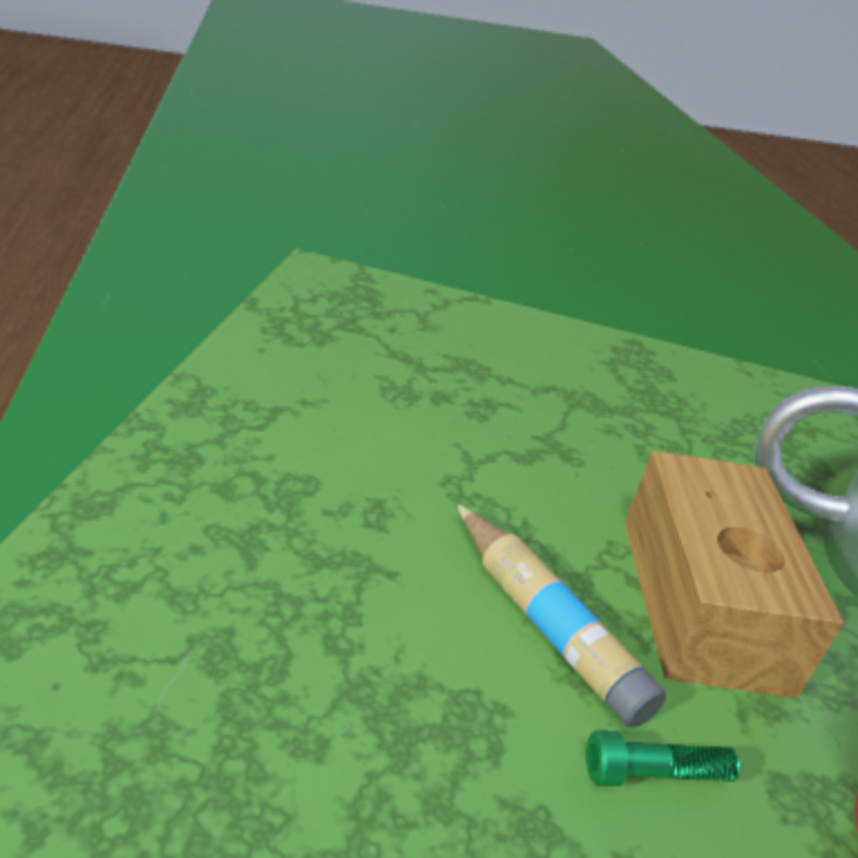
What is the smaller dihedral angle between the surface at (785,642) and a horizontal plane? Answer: 90 degrees
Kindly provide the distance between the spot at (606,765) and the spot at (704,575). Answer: 7.3 centimetres
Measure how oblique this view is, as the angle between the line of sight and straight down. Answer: 56 degrees
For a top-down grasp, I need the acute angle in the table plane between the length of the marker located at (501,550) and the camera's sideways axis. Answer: 57 degrees
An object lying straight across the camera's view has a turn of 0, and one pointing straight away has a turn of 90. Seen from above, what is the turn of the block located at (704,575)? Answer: 89 degrees
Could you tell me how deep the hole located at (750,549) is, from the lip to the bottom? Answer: 1.3 centimetres
